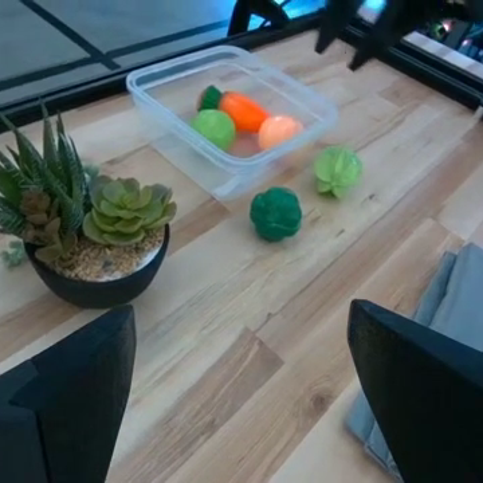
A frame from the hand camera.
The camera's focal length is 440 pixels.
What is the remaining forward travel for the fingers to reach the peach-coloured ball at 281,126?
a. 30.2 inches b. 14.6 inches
b
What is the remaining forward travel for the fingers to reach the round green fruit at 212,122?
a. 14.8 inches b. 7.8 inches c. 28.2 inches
a
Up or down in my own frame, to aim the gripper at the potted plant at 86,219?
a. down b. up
a
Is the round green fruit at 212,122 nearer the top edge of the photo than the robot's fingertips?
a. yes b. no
a
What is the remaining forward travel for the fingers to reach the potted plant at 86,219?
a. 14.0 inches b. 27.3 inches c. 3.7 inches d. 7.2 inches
d
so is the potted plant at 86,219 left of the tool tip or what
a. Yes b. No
a
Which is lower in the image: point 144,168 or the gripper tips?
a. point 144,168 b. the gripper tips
b
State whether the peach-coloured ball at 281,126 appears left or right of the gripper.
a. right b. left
a
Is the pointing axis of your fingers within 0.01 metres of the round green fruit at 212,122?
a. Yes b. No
b
